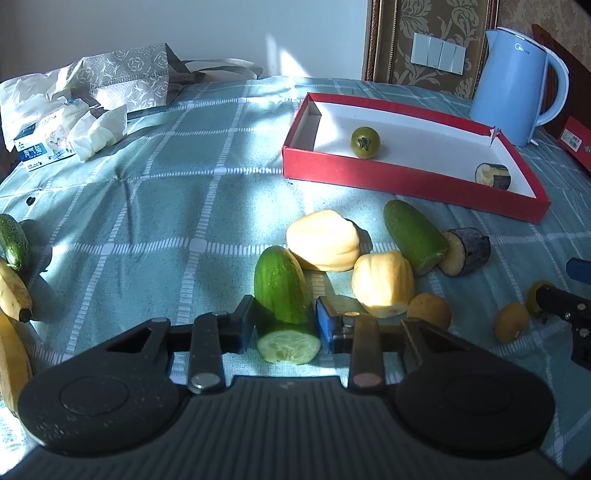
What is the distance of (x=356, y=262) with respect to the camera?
17.5 cm

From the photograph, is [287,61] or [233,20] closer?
[233,20]

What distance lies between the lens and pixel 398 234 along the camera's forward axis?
0.195 meters

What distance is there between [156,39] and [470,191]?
31.68 inches

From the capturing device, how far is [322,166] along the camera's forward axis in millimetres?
247

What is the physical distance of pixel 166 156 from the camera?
30.2cm

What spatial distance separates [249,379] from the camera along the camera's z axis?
0.060 meters

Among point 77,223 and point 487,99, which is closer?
point 77,223

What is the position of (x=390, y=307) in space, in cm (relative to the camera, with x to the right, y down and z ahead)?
(6.4, 4.5, 15.8)

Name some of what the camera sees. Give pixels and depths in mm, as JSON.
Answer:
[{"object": "tabletop", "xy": [148, 207], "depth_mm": 239}]

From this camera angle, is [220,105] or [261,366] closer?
[261,366]

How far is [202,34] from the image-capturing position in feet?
1.875

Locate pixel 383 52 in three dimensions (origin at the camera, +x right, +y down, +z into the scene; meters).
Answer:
(0.242, -0.454, 0.547)

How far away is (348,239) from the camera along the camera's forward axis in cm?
18.6

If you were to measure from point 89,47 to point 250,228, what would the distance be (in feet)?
2.757

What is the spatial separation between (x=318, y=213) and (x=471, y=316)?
142mm

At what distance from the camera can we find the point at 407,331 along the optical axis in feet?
0.273

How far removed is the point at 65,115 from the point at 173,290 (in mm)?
369
